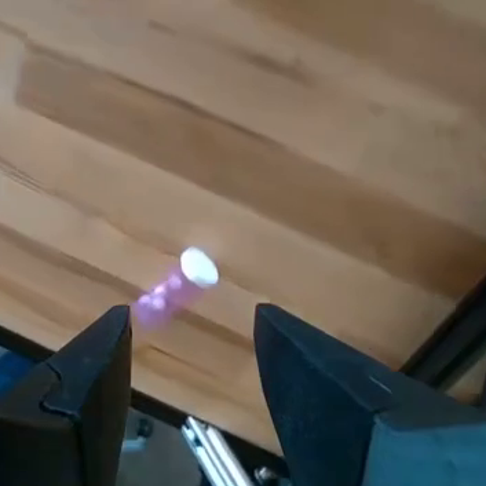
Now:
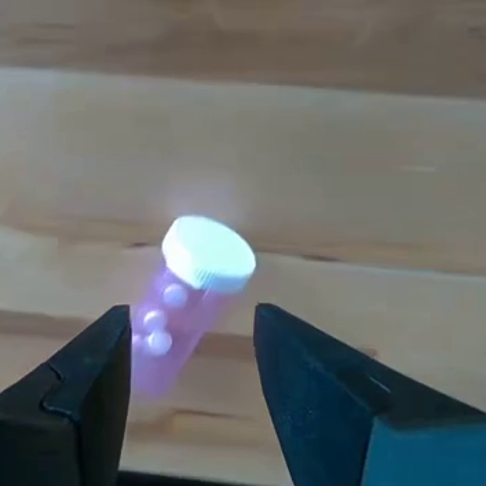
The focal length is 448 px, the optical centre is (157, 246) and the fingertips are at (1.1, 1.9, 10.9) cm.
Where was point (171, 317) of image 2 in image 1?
[169, 293]
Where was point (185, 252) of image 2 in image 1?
[189, 264]
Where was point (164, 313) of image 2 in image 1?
[167, 290]
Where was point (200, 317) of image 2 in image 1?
[184, 297]
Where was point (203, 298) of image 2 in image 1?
[189, 287]
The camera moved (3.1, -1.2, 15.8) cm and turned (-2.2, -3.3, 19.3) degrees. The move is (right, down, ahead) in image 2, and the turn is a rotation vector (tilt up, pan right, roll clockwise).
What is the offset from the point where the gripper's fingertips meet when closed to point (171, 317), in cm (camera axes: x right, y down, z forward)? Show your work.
Match in image 1: (169, 293)
Lens distortion: small
Corrected for the turn = (169, 293) rotated by (2.2, 3.3, -19.3) degrees = (206, 265)
Shift in y = 265 − 317 = -52 px
Pixels from centre = 265 − 246 = 19 px
Depth = (focal length × move down − pixels from centre × move ahead) ÷ shift = (448 × (-1.2) − 19 × 15.8) ÷ (-52) = (-537.6 − 300.2) ÷ (-52) = -837.8 ÷ (-52) = 16.1 cm
Right of the camera = (x − centre x) × depth ÷ focal length = (171 − 157) × 16.1 ÷ 448 = 0.5 cm
Down from the camera = (y − centre y) × depth ÷ focal length = (317 − 246) × 16.1 ÷ 448 = 2.6 cm
From the fingertips = (right, down, depth) − fingertips = (0.5, 2.6, 16.1) − (1.1, 1.9, 10.9) = (-0.6, 0.7, 5.2) cm
Between the fingers? no
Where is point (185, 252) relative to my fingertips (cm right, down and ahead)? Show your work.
Match in image 1: (189, 264)
Lens distortion: small
Corrected for the turn = (189, 264) rotated by (2.2, 3.3, -19.3) degrees = (216, 231)
Shift in x = 216 − 185 = 31 px
Pixels from centre = 216 − 157 = 59 px
Depth = (focal length × move right − pixels from centre × move ahead) ÷ shift = (448 × 3.1 − 59 × 15.8) ÷ 31 = (1388.8 − 932.2) ÷ 31 = 456.6 ÷ 31 = 14.7 cm
Right of the camera = (x − centre x) × depth ÷ focal length = (185 − 157) × 14.7 ÷ 448 = 0.9 cm
Down from the camera = (y − centre y) × depth ÷ focal length = (252 − 246) × 14.7 ÷ 448 = 0.2 cm
From the fingertips = (right, down, depth) − fingertips = (0.9, 0.2, 14.7) − (1.1, 1.9, 10.9) = (-0.2, -1.7, 3.8) cm
Between the fingers? no
